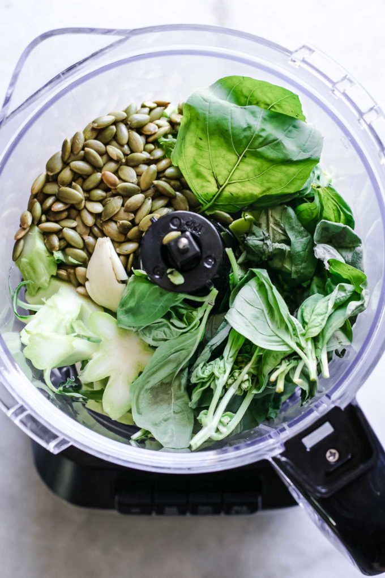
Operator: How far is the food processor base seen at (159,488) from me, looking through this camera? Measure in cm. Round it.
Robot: around 59 centimetres
